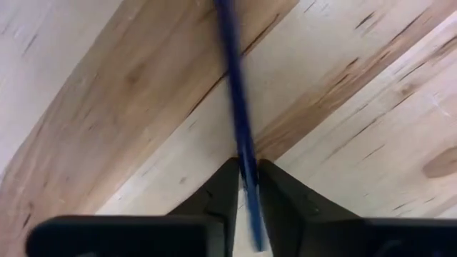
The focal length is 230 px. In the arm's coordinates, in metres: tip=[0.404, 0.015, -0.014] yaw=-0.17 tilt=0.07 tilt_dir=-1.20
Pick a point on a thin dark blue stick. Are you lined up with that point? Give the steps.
Thin dark blue stick: at (235, 93)
Spot straight below the gripper: (251, 170)
Error right in the picture: about -0.008 m
Error up in the picture: about 0.038 m
Picture right, in the arm's axes = (cos(yaw), sin(yaw)) = (cos(-0.17), sin(-0.17)) = (0.986, -0.169)
Picture up, in the arm's axes = (-sin(yaw), cos(yaw)) = (0.169, 0.986)
Move = error right * picture right + error up * picture up = -0.008 * (0.986, -0.169) + 0.038 * (0.169, 0.986) = (-0.001, 0.039) m
Target = tip + move = (0.404, 0.015) + (-0.001, 0.039) = (0.403, 0.054) m
Distance to move = sqrt((-0.001)^2 + 0.039^2) = 0.039 m
Lined up (within 0.02 m)? 0.039 >= 0.02, so no
